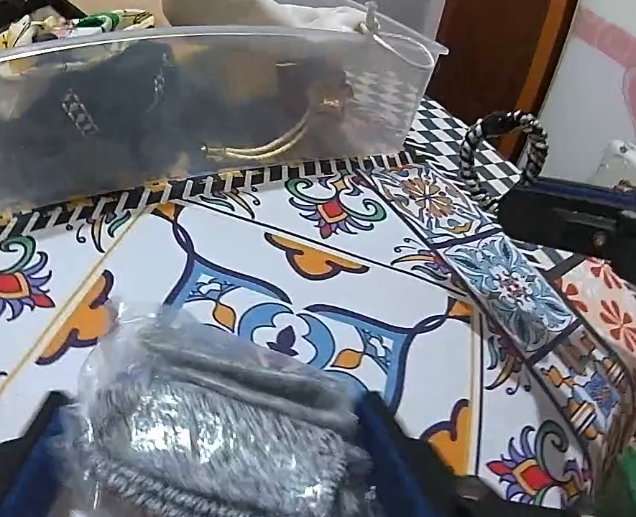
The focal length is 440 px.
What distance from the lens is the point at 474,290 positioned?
0.19 metres

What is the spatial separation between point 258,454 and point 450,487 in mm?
43

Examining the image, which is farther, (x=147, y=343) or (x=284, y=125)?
(x=284, y=125)

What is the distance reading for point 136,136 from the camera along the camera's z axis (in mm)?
164

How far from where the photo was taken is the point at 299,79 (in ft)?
0.61

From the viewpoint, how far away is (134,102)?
152mm

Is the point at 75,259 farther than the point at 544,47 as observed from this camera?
No

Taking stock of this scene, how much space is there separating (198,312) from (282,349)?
1.23 inches

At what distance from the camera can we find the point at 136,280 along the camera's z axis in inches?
5.84

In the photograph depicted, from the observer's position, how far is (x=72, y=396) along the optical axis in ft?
0.36

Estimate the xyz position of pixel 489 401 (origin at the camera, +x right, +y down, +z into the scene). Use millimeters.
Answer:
(66, 51, 150)

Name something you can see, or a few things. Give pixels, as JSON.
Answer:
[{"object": "clear plastic bin", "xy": [159, 106]}]

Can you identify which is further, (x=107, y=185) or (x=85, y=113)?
(x=107, y=185)

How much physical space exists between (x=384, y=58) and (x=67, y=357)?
0.623 feet

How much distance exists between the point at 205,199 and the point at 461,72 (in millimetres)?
2311

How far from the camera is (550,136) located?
1.26 m

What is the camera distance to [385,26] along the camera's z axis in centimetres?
24.7

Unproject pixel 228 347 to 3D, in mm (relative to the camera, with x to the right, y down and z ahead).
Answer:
(-23, 23, 113)
